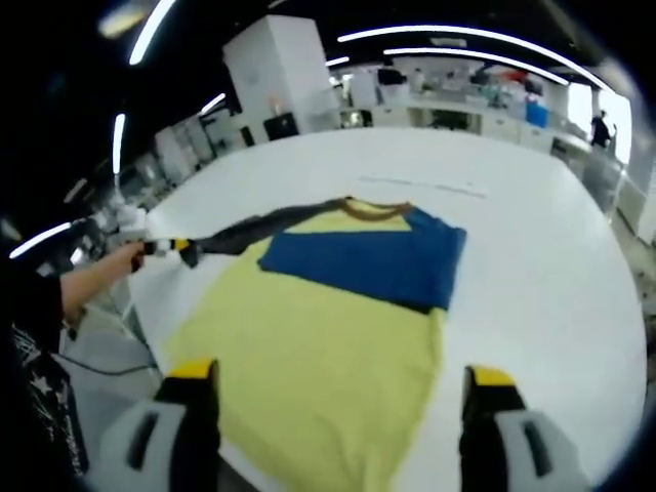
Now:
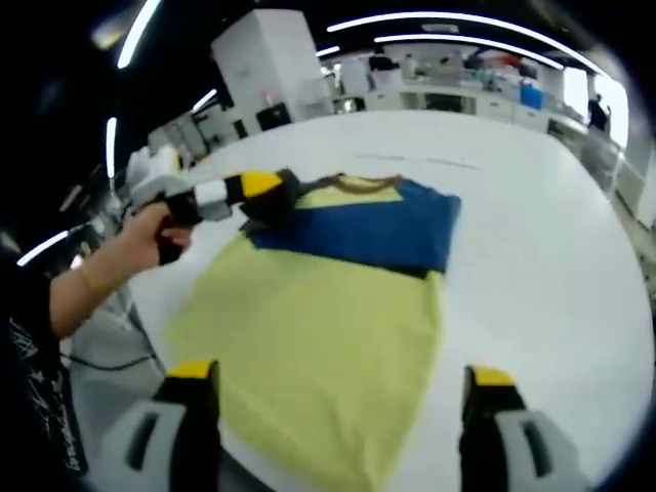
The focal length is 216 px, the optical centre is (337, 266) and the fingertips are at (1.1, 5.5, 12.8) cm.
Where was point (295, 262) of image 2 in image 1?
[299, 287]
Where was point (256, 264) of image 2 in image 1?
[260, 286]
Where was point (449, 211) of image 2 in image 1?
[455, 246]
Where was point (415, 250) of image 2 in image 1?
[420, 286]
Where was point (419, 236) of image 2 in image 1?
[424, 271]
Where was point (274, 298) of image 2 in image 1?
[278, 323]
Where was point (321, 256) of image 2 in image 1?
[325, 284]
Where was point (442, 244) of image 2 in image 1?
[446, 280]
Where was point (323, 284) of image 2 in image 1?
[326, 312]
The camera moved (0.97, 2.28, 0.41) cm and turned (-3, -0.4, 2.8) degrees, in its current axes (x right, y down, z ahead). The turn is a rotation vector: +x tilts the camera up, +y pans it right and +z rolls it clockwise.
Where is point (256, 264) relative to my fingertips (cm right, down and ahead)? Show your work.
Same point in image 1: (260, 286)
Lens distortion: too large to triangulate
Depth by eye: about 30.1 cm
Right of the camera: about -11.8 cm
Down from the camera: about -0.3 cm
Offset = (right, down, depth) - fingertips = (-11.8, -0.3, 30.1) - (1.1, 5.5, 12.8) = (-12.9, -5.8, 17.3) cm
Is that point where the fingertips would close? no
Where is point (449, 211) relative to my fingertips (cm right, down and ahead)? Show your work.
Same point in image 1: (455, 246)
Lens distortion: too large to triangulate
Depth by eye: about 25.4 cm
Right of the camera: about 15.0 cm
Down from the camera: about -7.4 cm
Offset = (right, down, depth) - fingertips = (15.0, -7.4, 25.4) - (1.1, 5.5, 12.8) = (13.9, -12.9, 12.6) cm
Is that point where the fingertips would close? no
